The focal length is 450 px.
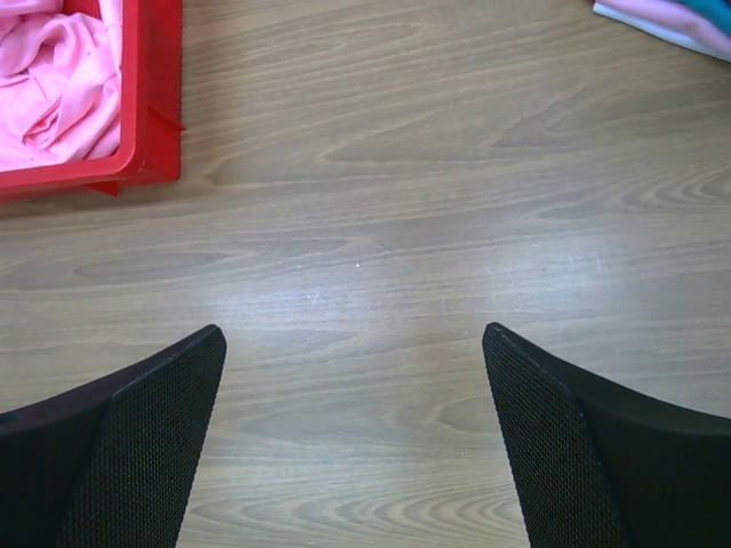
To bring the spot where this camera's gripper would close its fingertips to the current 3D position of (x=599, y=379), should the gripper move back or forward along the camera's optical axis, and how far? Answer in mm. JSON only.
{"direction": "back", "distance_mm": 53}

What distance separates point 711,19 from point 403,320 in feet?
0.923

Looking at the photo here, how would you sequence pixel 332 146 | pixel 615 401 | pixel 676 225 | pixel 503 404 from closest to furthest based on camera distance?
pixel 615 401
pixel 503 404
pixel 676 225
pixel 332 146

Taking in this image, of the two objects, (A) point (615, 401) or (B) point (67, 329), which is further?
(B) point (67, 329)

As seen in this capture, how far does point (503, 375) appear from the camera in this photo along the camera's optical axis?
12.9cm

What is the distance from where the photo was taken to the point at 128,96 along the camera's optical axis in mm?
317

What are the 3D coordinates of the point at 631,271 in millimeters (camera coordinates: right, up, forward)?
(184, 4, 312)

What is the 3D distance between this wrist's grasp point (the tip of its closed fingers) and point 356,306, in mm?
202

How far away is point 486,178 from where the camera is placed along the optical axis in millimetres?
338

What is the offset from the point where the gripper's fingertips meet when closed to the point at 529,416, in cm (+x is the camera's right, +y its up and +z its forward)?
(4.5, -1.4, -4.1)

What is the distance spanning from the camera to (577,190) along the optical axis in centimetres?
32.4

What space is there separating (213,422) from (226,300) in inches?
3.99

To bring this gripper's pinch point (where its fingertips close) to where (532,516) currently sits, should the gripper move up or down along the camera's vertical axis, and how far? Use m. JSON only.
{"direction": "down", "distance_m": 0.038}

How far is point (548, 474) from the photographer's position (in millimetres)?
97

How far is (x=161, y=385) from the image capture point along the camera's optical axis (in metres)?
0.106

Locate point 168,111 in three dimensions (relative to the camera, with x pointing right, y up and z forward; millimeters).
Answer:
(-168, 139, 373)

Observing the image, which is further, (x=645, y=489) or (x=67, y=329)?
(x=67, y=329)

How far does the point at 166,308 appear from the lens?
386mm

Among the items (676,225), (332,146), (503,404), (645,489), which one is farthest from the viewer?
(332,146)

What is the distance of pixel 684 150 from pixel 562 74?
0.332ft

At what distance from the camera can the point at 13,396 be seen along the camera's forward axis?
1.353 ft

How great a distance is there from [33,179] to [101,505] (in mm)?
335

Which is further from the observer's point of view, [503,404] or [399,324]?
[399,324]

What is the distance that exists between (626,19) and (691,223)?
154 mm

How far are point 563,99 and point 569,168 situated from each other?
5.3 cm

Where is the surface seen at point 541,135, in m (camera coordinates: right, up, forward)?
(0.129, 0.105, 0.332)

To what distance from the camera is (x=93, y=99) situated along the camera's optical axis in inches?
14.15
